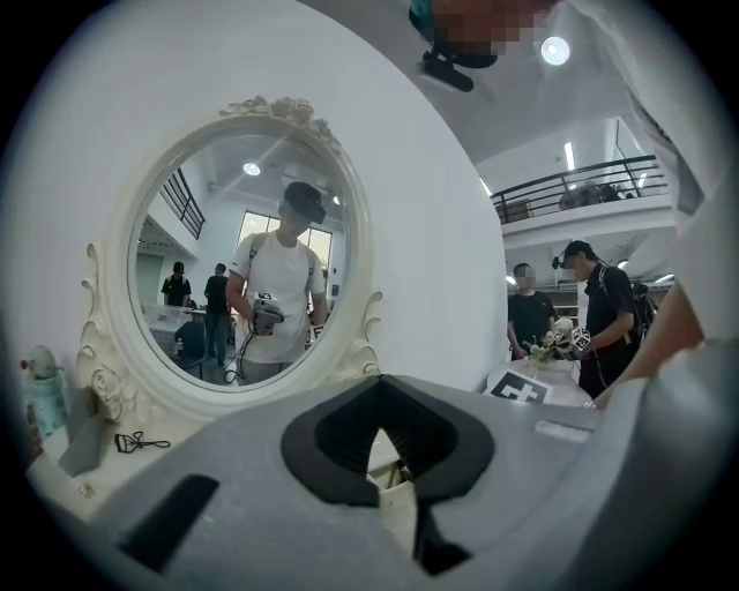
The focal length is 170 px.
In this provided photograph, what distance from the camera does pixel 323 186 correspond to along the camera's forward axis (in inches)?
14.99

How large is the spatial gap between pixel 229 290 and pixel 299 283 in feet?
0.464

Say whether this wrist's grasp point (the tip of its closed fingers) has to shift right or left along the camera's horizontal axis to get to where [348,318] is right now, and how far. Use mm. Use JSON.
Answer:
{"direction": "left", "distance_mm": 62}

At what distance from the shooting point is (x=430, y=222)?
0.605 metres

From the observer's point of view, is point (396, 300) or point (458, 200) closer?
point (396, 300)

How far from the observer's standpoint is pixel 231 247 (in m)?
0.277

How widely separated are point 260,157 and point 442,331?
30.02 inches

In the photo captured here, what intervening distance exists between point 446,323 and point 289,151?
0.738 m

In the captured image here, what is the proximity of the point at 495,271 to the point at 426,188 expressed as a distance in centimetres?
88.2

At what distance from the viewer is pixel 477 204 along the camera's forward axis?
3.286 feet

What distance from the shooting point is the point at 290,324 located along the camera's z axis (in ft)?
1.098

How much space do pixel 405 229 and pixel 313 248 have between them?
291 millimetres

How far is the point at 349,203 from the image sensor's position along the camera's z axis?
392 mm

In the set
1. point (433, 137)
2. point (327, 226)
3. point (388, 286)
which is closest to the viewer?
point (327, 226)

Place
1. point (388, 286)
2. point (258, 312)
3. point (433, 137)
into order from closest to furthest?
1. point (258, 312)
2. point (388, 286)
3. point (433, 137)

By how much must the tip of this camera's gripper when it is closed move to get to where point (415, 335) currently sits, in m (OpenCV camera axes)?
(0.120, 0.079, 0.419)

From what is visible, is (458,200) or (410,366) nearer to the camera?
(410,366)

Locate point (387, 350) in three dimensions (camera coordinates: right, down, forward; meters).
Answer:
(0.036, 0.157, 0.461)

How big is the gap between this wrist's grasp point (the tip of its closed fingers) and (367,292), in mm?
287

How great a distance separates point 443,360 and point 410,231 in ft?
1.631

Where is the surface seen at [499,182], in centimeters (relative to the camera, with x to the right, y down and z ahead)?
(306.8, -270.3, 330.6)

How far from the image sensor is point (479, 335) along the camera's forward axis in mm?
861

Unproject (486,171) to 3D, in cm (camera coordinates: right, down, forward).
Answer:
(279.9, -303.2, 336.9)

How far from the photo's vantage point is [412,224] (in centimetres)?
53.8

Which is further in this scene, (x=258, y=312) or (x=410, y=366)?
(x=410, y=366)

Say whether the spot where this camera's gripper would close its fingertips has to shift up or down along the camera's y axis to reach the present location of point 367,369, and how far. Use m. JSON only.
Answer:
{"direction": "down", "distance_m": 0.128}

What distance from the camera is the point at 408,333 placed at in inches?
20.16
